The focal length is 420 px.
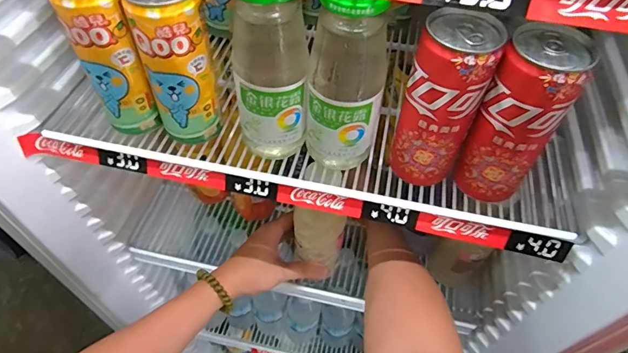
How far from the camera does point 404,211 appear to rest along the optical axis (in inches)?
14.49

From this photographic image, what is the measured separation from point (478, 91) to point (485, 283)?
13.89 inches

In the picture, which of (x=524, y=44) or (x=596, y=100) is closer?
(x=524, y=44)

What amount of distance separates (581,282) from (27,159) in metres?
0.530

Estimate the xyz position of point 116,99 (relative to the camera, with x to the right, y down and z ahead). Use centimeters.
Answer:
(-17.4, -6.8, 36.9)

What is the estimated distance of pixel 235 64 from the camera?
0.326 meters

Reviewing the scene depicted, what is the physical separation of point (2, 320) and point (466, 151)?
6.175 ft

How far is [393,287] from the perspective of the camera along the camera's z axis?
41.2 cm

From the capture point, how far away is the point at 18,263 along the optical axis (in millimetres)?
1700

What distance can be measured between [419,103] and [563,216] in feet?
0.600

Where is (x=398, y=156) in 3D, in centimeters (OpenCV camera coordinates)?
(7.4, -1.7, 36.7)

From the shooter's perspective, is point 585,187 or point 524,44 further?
point 585,187

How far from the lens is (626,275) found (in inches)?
12.25

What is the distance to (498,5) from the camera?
0.654 feet

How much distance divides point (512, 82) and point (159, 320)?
41.6cm

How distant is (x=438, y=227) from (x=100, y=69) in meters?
0.315

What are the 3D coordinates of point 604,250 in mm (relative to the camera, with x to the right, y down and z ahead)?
(231, 59, 334)

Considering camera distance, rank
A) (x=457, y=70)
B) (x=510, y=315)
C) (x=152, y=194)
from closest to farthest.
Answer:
(x=457, y=70) → (x=510, y=315) → (x=152, y=194)

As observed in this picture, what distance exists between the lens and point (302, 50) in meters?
0.335

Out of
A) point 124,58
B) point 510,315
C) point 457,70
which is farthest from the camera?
point 510,315

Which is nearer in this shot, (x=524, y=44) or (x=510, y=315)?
(x=524, y=44)

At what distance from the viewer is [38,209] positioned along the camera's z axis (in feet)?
1.511

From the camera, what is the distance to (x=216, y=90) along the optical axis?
1.252 feet
